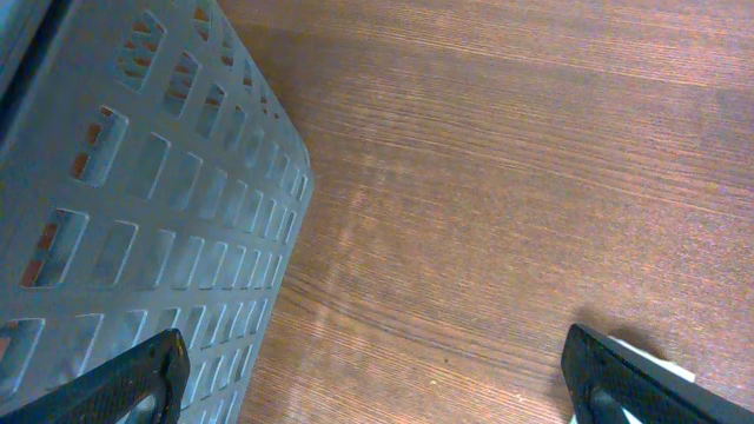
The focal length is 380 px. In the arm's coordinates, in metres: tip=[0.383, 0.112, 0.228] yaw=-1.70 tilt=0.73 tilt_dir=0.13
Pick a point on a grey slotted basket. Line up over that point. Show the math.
Grey slotted basket: at (158, 183)
Going straight down, the gripper lands at: (439, 322)
Gap right in the image ≈ -0.102 m
Gap up in the image ≈ 0.059 m
Image right, in the arm's axes = (cos(yaw), sin(yaw)) = (cos(-1.70), sin(-1.70)) = (-0.129, -0.992)
Image up, in the arm's axes = (-sin(yaw), cos(yaw)) = (0.992, -0.129)
Move = gap right × image right + gap up × image up = -0.102 × (-0.129, -0.992) + 0.059 × (0.992, -0.129) = (0.072, 0.094) m
Target = tip + move = (0.383, 0.112) + (0.072, 0.094) = (0.455, 0.206) m
Length of the move = √(0.072² + 0.094²) = 0.118 m
Lined up before the move (within 0.02 m)? 0.118 ≥ 0.02, so no
